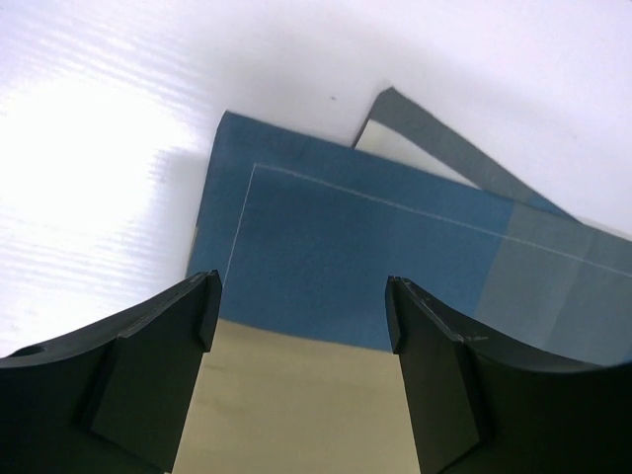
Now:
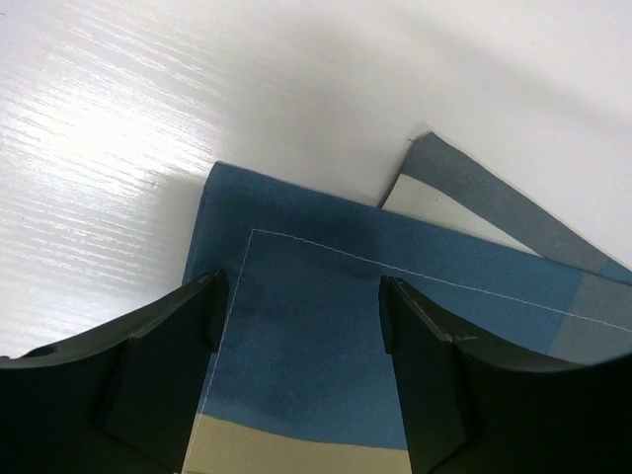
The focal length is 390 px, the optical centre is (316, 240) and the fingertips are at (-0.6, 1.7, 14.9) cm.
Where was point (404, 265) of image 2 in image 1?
[373, 193]
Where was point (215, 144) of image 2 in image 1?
[213, 116]
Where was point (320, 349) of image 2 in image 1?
[309, 261]
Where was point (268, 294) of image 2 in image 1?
[267, 217]
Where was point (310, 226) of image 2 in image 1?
[299, 162]
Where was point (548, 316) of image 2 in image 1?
[489, 239]
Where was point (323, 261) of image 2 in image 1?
[308, 191]
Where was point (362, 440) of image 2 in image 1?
[345, 339]
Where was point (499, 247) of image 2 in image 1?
[448, 182]
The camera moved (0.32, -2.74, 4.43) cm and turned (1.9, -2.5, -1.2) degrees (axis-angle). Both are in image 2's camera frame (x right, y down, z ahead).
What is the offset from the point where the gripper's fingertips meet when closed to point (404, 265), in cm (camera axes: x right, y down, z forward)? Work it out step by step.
Match in image 1: (373, 193)
Lens distortion: small
Without the rotation = (373, 193) rotated by (-1.9, 2.5, 1.2) degrees = (391, 207)
Disparity in y = 207 - 265 = -58 px
Pixels from centre = 207 - 240 = -33 px
Depth = (focal length * move down - pixels from centre * move ahead) / disparity = (390 * (-2.74) - (-33) * 4.43) / (-58) = (-1068.6 - (-146.19)) / (-58) = -922.41 / (-58) = 15.9 cm
Right of the camera = (x - centre x) * depth / focal length = (404 - 316) * 15.9 / 390 = 3.6 cm
Down from the camera = (y - centre y) * depth / focal length = (265 - 240) * 15.9 / 390 = 1.0 cm
Offset = (right, down, depth) - fingertips = (3.6, 1.0, 15.9) - (-0.6, 1.7, 14.9) = (4.2, -0.7, 1.0) cm
Between the fingers? maybe
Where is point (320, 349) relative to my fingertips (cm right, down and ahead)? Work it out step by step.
Match in image 1: (309, 261)
Lens distortion: small
Without the rotation = (309, 261) rotated by (-1.9, 2.5, 1.2) degrees = (325, 274)
Disparity in y = 274 - 349 = -75 px
Pixels from centre = 274 - 240 = 34 px
Depth = (focal length * move down - pixels from centre * move ahead) / disparity = (390 * (-2.74) - 34 * 4.43) / (-75) = (-1068.6 - 150.62) / (-75) = -1219.22 / (-75) = 16.3 cm
Right of the camera = (x - centre x) * depth / focal length = (320 - 316) * 16.3 / 390 = 0.2 cm
Down from the camera = (y - centre y) * depth / focal length = (349 - 240) * 16.3 / 390 = 4.6 cm
Offset = (right, down, depth) - fingertips = (0.2, 4.6, 16.3) - (-0.6, 1.7, 14.9) = (0.8, 2.9, 1.4) cm
Between the fingers? no
